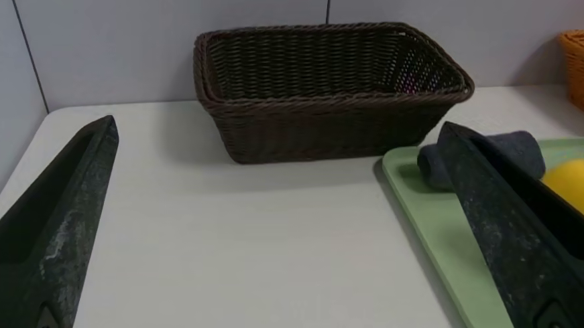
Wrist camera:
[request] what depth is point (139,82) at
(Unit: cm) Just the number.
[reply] 59.0
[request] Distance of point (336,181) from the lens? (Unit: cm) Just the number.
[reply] 49.0
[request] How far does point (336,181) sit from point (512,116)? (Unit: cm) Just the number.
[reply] 29.7
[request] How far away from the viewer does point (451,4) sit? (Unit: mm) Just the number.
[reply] 600
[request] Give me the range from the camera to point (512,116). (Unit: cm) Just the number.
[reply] 62.2
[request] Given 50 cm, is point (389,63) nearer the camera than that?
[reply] No
